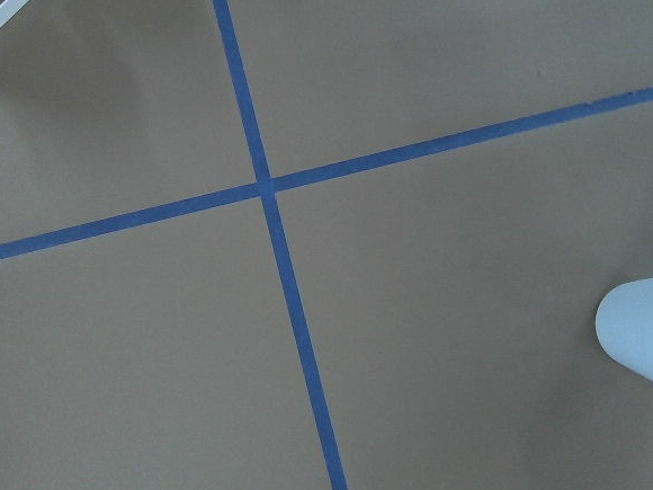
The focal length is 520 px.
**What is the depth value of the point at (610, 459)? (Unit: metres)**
Around 0.359 m

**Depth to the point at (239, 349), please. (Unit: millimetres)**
Around 350 mm

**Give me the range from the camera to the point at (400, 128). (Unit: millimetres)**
Around 362 mm

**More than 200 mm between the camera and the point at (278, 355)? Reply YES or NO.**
YES

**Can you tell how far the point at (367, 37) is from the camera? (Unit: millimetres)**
Around 364 mm

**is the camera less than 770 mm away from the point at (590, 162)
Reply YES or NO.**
YES

